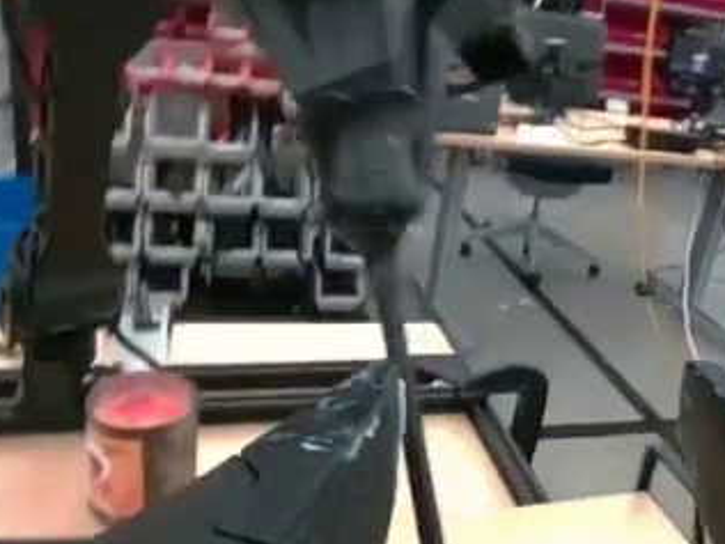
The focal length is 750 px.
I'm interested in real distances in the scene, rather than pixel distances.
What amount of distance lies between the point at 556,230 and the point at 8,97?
2.542 m

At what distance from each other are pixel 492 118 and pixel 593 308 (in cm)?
112.0

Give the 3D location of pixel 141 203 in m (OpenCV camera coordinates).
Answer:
(-0.631, -0.202, 2.259)

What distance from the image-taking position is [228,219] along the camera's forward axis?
7.745ft

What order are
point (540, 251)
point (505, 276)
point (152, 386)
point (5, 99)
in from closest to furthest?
1. point (152, 386)
2. point (5, 99)
3. point (505, 276)
4. point (540, 251)

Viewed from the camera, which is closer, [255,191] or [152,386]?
[152,386]

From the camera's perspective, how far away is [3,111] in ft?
8.681

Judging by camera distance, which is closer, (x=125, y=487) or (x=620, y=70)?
(x=125, y=487)

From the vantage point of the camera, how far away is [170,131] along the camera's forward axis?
2.230m

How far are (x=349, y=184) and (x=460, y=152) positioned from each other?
8.100ft

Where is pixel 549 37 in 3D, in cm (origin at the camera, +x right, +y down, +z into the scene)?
(77.5, -96.8, 297.1)

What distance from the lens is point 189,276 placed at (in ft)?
7.755

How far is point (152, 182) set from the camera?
7.406 feet

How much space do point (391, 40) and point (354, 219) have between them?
46 mm

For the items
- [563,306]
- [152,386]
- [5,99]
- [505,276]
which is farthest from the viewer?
[505,276]

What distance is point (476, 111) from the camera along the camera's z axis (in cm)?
227.0

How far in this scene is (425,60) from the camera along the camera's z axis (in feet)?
0.663

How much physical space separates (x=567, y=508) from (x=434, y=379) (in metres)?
0.350

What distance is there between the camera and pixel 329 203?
0.191m

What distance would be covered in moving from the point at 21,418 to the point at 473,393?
394 mm

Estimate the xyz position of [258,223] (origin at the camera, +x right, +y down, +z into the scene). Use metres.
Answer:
(-0.313, -0.151, 2.373)

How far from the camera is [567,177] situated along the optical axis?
9.983ft

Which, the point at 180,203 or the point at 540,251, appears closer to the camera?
the point at 180,203
